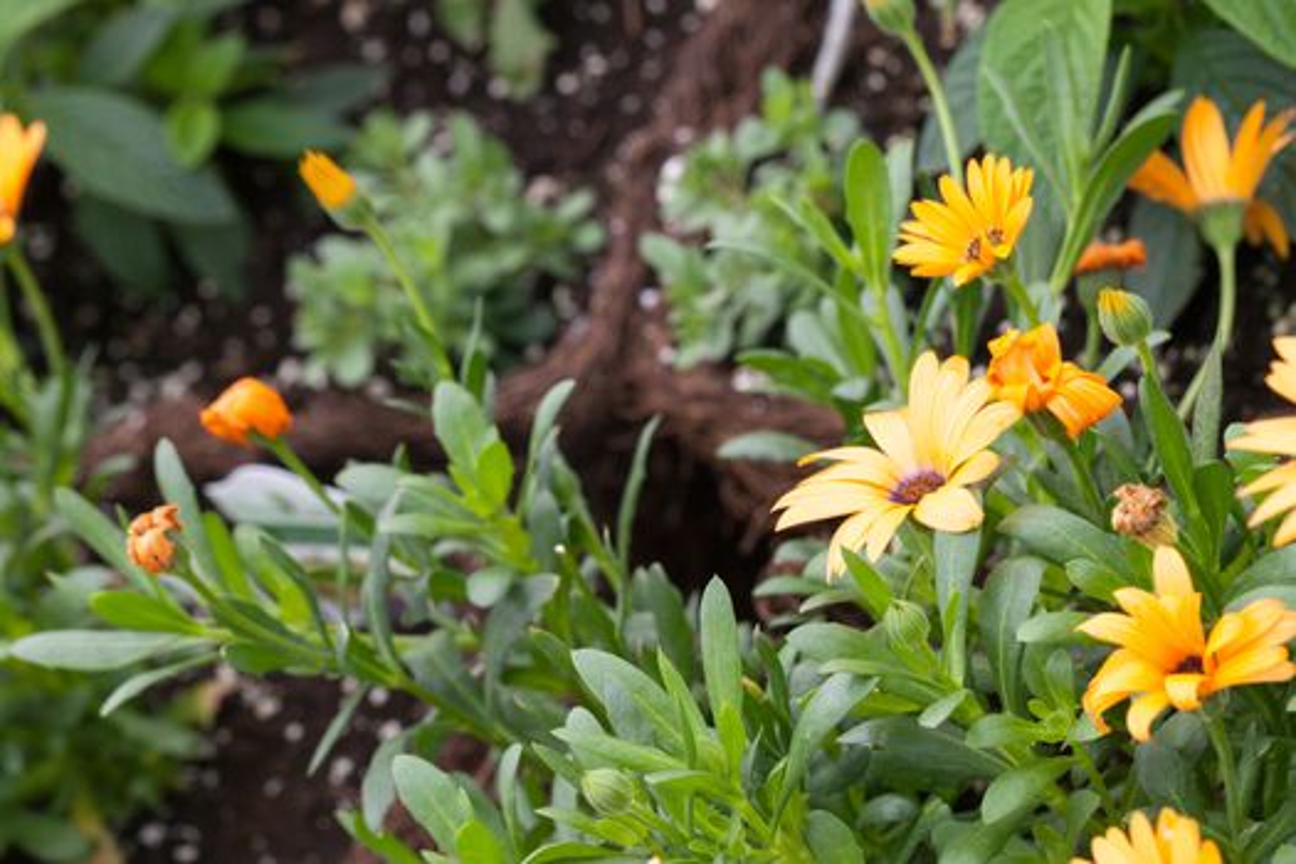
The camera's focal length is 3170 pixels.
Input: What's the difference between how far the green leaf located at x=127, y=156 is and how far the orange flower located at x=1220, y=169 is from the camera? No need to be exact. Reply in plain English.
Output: My estimate is 0.4 m.
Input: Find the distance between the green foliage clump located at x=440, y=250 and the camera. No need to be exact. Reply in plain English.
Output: Maybe 1.3 m.
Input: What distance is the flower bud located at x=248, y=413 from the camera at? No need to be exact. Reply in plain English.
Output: It's 0.9 m away.
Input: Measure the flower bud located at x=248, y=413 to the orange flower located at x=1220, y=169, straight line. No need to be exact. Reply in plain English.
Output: roughly 0.3 m
